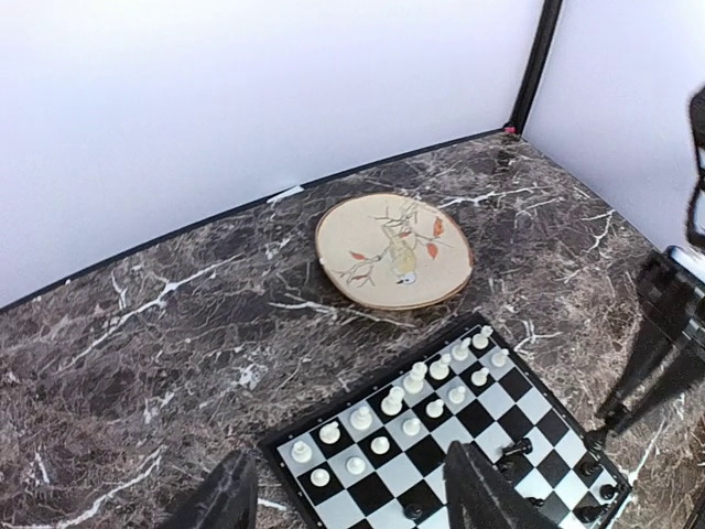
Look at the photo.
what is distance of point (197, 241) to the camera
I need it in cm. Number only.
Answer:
49.5
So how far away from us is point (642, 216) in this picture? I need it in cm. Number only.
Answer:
61.1
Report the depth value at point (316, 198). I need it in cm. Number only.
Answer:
56.2
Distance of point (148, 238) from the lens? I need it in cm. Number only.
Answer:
50.5
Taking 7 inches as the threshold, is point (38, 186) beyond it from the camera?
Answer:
Yes
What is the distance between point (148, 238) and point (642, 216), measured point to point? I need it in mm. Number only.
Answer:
918
